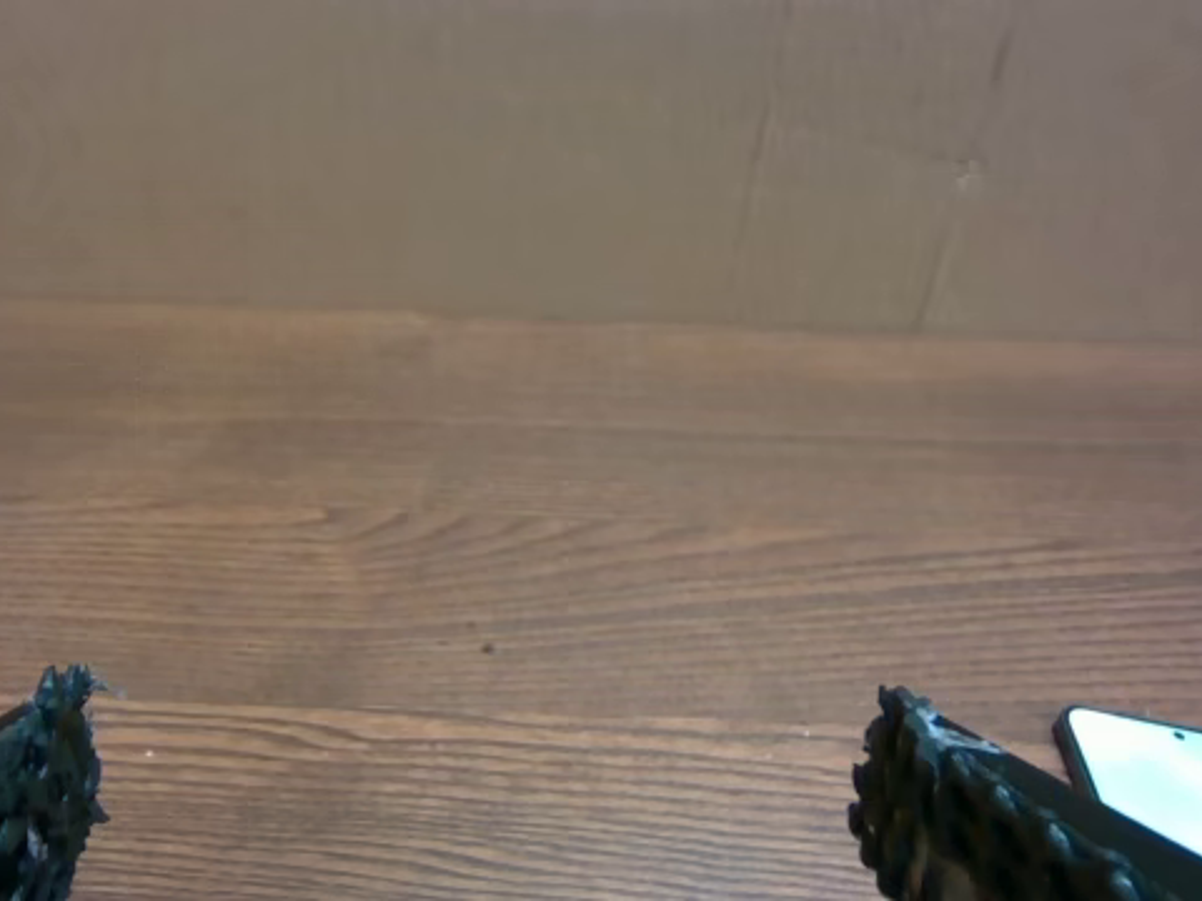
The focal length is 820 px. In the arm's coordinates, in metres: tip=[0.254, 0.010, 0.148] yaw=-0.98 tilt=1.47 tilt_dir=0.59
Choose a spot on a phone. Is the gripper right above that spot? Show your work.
Phone: pixel (1193, 779)
Spot straight below the gripper: below the image
Error right in the image ≈ 0.249 m
Error up in the image ≈ 0.113 m
Image right, in the arm's axes = (cos(yaw), sin(yaw)) = (cos(-0.98), sin(-0.98)) = (0.557, -0.830)
Image up, in the arm's axes = (-sin(yaw), cos(yaw)) = (0.830, 0.557)
Move = error right * image right + error up * image up = 0.249 * (0.557, -0.830) + 0.113 * (0.830, 0.557) = (0.232, -0.144) m
Target = tip + move = (0.254, 0.010) + (0.232, -0.144) = (0.486, -0.134) m
Length of the move = sqrt(0.232^2 + (-0.144)^2) = 0.273 m
Lined up (within 0.02 m)? 0.273 >= 0.02, so no
